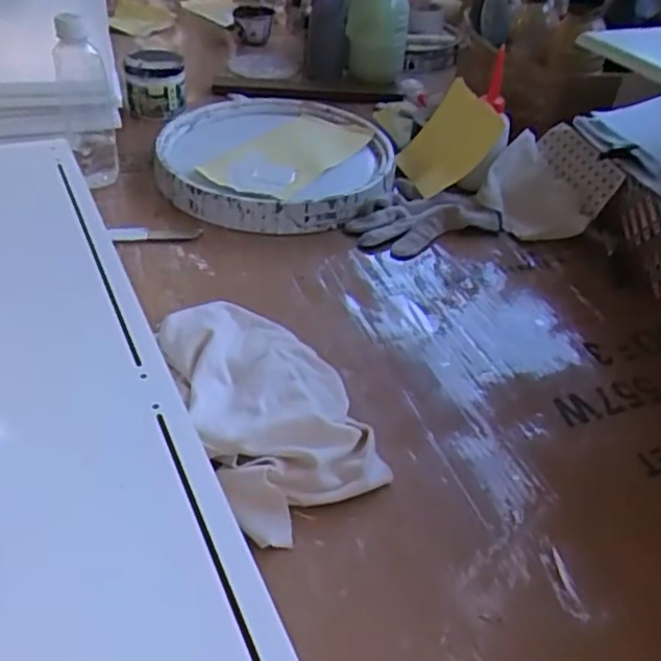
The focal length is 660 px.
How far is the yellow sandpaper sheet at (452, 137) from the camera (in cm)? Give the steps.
Opposite edges: (487, 102), (413, 185)
True size ≈ 13.6 cm
Size in the image = sqrt((487 - 413)^2 + (185 - 102)^2) = 111 px
Depth = focal length * true size / size in the image = 660 * 13.6 / 111 = 80.9 cm
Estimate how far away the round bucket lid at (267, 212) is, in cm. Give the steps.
Opposite edges: (153, 166), (395, 166)
True size ≈ 31.0 cm
Size in the image = 395 - 153 = 242 px
Depth = focal length * true size / size in the image = 660 * 31.0 / 242 = 84.5 cm
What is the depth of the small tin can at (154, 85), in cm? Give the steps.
Opposite edges: (154, 49), (154, 118)
True size ≈ 10.0 cm
Size in the image = 118 - 49 = 69 px
Depth = focal length * true size / size in the image = 660 * 10.0 / 69 = 95.7 cm
